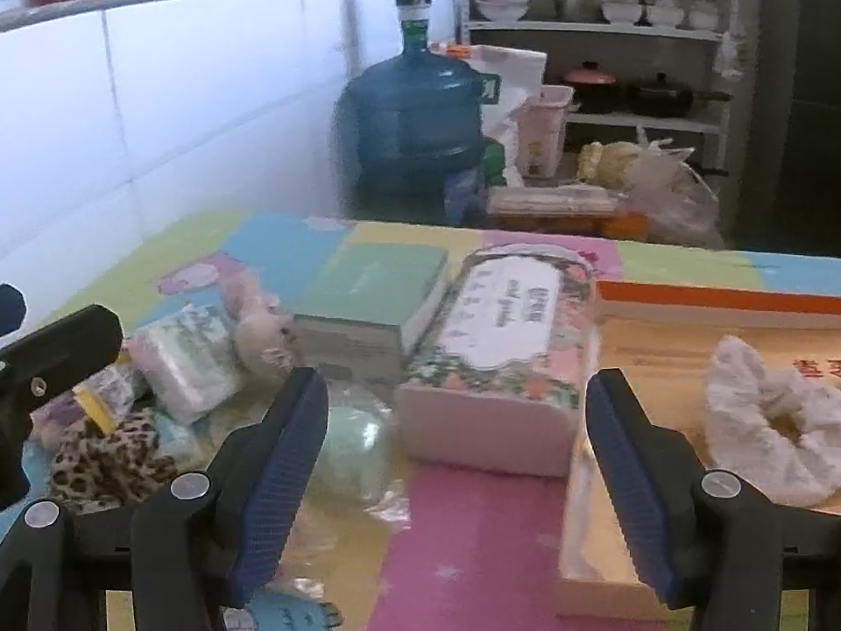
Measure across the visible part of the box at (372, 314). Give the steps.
Physical size: about 7.6 cm
Edges: (293, 310), (432, 317)
Size in pixels = sqrt((432 - 293)^2 + (317 - 310)^2) = 139 px
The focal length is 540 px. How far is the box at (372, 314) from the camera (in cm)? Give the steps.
Depth = focal length * physical size / size in pixels = 540 * 7.6 / 139 = 29.5 cm
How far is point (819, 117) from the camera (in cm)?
152.9
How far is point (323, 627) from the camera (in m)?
0.18
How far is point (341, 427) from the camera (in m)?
0.23
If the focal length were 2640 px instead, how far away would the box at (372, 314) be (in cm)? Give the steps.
Depth = focal length * physical size / size in pixels = 2640 * 7.6 / 139 = 144.3 cm
